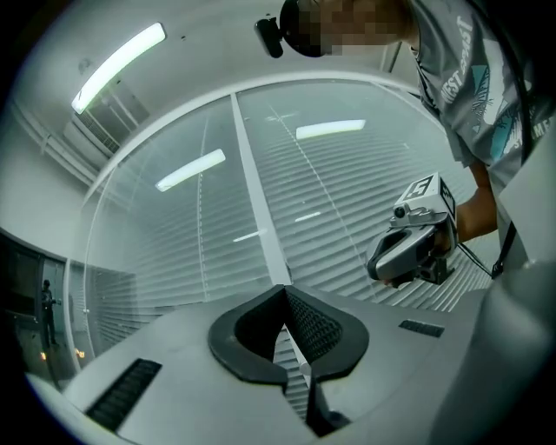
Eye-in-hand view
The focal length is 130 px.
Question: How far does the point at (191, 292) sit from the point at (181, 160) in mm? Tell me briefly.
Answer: Around 511 millimeters.

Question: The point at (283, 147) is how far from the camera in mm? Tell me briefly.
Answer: I'd say 389 millimeters.

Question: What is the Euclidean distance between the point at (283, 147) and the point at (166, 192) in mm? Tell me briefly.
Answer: Approximately 443 millimeters.

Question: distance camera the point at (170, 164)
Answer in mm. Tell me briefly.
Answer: Maybe 447 millimeters.

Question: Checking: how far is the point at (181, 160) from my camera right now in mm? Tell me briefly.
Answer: That's 444 millimeters.

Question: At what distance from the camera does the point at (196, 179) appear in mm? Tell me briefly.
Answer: I'd say 376 millimeters.

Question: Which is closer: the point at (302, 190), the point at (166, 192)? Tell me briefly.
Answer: The point at (302, 190) is the nearer one.

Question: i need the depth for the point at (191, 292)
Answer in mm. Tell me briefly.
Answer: About 246 millimeters.

